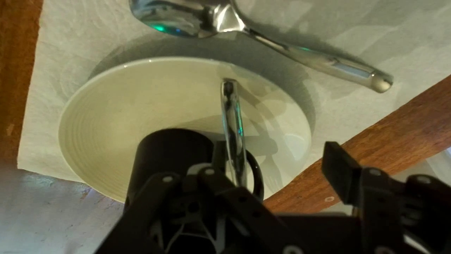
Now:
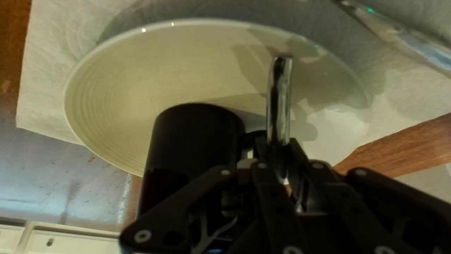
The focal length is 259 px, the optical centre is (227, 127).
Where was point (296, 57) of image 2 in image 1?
[239, 81]
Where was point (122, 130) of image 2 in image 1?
[109, 159]
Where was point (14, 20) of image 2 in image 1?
[20, 74]
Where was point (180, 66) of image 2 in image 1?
[151, 98]
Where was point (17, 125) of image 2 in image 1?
[18, 166]
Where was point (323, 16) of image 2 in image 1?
[253, 49]
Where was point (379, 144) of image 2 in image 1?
hidden
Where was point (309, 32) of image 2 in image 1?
[246, 62]
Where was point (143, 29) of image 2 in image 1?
[115, 69]
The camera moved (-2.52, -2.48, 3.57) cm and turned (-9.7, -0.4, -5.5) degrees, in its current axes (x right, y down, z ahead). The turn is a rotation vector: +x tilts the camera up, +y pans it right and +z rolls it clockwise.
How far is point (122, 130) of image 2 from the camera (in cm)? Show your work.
In image 1: (109, 159)
Lens distortion: small
Corrected for the turn = (109, 159) rotated by (9.7, 0.4, 5.5) degrees = (111, 104)
Parallax in y = 104 − 130 = -26 px
Pixels from centre = 104 − 127 = -23 px
Depth = (focal length × move down − pixels from centre × move ahead) / parallax = (259 × (-2.48) − (-23) × 3.57) / (-26) = (-642.32 − (-82.11)) / (-26) = -560.21 / (-26) = 21.5 cm
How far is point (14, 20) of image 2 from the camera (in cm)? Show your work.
In image 1: (20, 74)
Lens distortion: small
Corrected for the turn = (20, 74) rotated by (9.7, 0.4, 5.5) degrees = (20, 6)
Parallax in y = 6 − 20 = -14 px
Pixels from centre = 6 − 127 = -121 px
Depth = (focal length × move down − pixels from centre × move ahead) / parallax = (259 × (-2.48) − (-121) × 3.57) / (-14) = (-642.32 − (-431.97)) / (-14) = -210.35 / (-14) = 15.0 cm
